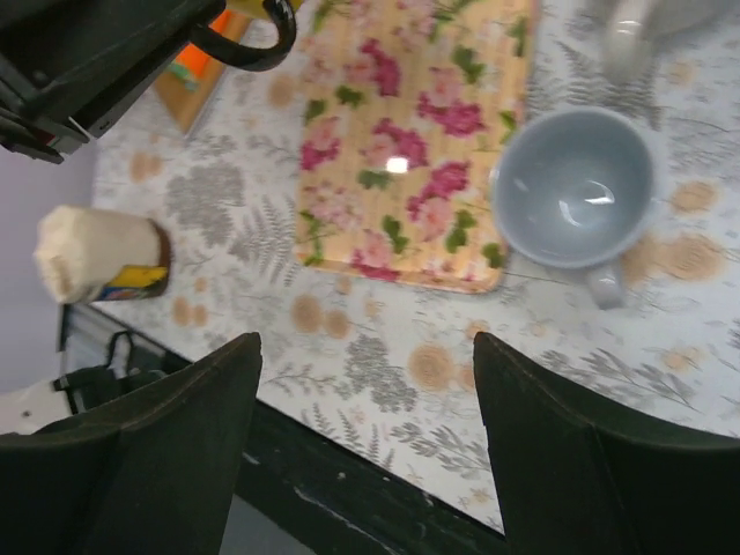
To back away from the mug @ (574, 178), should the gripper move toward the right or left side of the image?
left

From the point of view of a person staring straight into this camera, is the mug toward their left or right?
left

